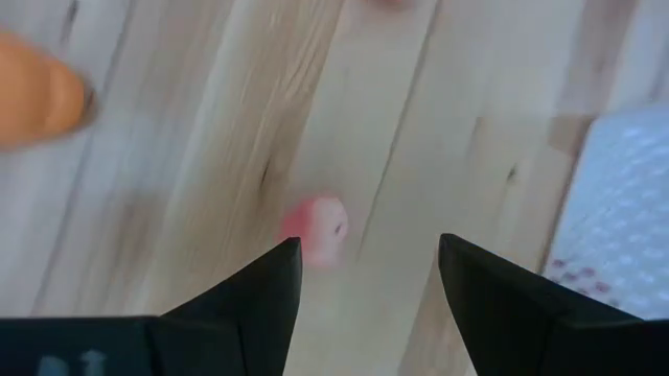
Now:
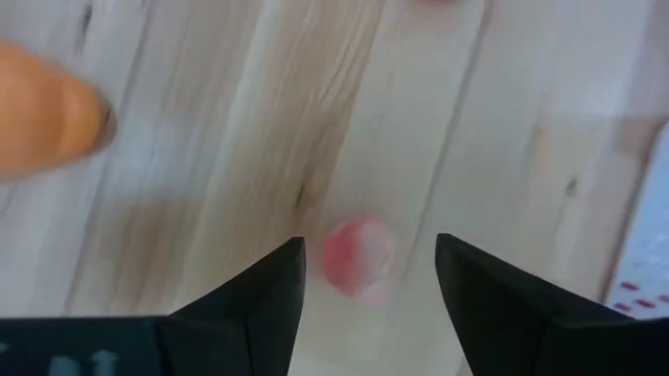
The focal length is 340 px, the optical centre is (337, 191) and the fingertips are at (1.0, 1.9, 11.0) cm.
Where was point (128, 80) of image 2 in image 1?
[109, 69]
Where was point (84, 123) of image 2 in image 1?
[68, 104]
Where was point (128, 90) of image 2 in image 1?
[109, 77]
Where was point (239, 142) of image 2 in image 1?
[209, 128]
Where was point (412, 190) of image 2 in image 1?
[367, 172]
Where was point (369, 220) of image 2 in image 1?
[327, 198]
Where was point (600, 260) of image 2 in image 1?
[538, 241]
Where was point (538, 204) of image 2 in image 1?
[482, 189]
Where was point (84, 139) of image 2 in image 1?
[68, 117]
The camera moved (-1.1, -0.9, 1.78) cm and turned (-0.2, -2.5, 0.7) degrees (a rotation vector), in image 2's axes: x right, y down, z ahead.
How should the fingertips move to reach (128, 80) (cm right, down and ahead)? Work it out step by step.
In image 1: (109, 69)
Lens distortion: small
Without the rotation = (109, 69) rotated by (0.2, 2.5, -0.7) degrees = (128, 74)
Parallax in y = 74 − 80 = -6 px, too small to triangulate
Estimated depth ≈ 11.3 cm
Right of the camera ≈ -7.1 cm
Down from the camera ≈ -3.7 cm
From the fingertips = (right, down, depth) − fingertips = (-7.1, -3.7, 11.3) − (1.0, 1.9, 11.0) = (-8.1, -5.6, 0.3) cm
Between the fingers? no
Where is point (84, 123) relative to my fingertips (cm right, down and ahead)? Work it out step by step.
In image 1: (68, 104)
Lens distortion: small, but the point shifts too little to triangulate reliably
Estimated depth ≈ 10.2 cm
Right of the camera = (x − centre x) × depth ÷ focal length = (84 − 337) × 10.2 ÷ 340 = -7.6 cm
Down from the camera = (y − centre y) × depth ÷ focal length = (123 − 191) × 10.2 ÷ 340 = -2.0 cm
From the fingertips = (right, down, depth) − fingertips = (-7.6, -2.0, 10.2) − (1.0, 1.9, 11.0) = (-8.6, -3.9, -0.8) cm
Between the fingers? no
